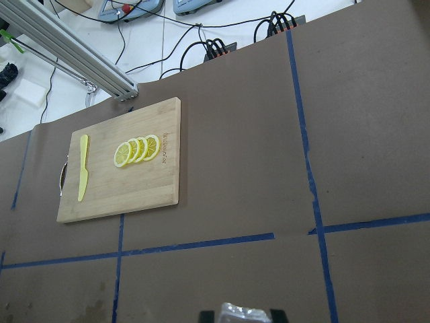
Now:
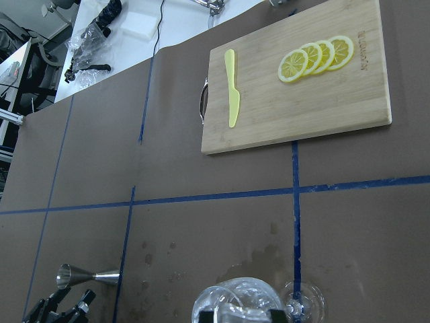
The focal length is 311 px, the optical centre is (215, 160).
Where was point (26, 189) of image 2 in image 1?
out of view
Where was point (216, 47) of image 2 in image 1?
[76, 130]
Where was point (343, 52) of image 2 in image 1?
[153, 147]
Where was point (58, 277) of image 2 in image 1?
out of view
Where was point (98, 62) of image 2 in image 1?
out of view
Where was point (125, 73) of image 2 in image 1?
[8, 142]
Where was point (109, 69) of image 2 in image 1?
[1, 131]
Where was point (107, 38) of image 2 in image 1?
[2, 101]
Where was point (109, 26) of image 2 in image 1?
[4, 89]
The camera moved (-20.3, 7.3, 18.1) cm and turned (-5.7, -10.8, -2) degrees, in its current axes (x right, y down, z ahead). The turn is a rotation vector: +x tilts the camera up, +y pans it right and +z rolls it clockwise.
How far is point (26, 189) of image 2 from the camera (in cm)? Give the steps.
Match in image 1: out of view, so can't triangulate
Depth ≈ 109.2 cm
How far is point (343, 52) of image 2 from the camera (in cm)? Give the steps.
Match in image 1: (153, 147)
Lens distortion: small
With the camera's turn undone = (153, 147) rotated by (5.7, 10.8, 2) degrees = (213, 115)
Shift in x = 213 - 343 = -130 px
Pixels from centre = 213 - 215 = -2 px
Depth = (focal length * move right - pixels from centre * move ahead) / shift = (311 * (-20.3) - (-2) * 18.1) / (-130) = (-6313.3 - (-36.2)) / (-130) = -6277.1 / (-130) = 48.3 cm
